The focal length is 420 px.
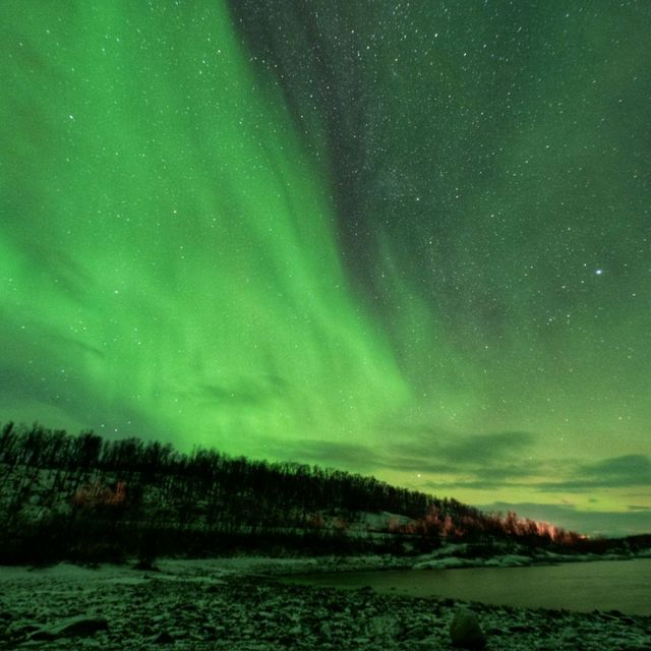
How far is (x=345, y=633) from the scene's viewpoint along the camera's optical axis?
1193 centimetres

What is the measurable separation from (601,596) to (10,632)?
144 ft

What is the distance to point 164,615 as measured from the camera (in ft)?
42.1

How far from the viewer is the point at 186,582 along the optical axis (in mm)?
28516

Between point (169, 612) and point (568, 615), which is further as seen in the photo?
point (568, 615)

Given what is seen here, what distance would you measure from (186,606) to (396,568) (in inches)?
2690

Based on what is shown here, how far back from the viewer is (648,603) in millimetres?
31500

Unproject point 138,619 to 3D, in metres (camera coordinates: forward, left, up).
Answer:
(12.21, 5.49, -8.66)

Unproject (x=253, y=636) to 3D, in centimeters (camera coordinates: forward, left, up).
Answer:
(1091, 188, -816)

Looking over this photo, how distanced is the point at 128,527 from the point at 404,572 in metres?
47.9

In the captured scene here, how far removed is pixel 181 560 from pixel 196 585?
33952 mm

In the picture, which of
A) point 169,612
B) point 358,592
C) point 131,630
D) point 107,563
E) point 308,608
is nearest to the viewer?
point 131,630

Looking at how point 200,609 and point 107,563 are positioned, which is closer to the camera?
point 200,609

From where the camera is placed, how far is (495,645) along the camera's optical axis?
11117 mm

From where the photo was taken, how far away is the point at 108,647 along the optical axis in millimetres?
8828

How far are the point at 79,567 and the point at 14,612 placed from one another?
1094 inches

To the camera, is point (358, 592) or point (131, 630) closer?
point (131, 630)

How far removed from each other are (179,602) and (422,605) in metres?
11.3

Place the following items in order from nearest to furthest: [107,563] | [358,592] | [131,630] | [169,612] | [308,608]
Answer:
[131,630] < [169,612] < [308,608] < [358,592] < [107,563]

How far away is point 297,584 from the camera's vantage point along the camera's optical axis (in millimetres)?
34938

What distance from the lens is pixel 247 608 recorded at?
16125 millimetres

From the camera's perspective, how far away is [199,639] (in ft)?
33.0

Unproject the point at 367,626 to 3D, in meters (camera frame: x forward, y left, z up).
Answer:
(13.25, -1.35, -9.59)
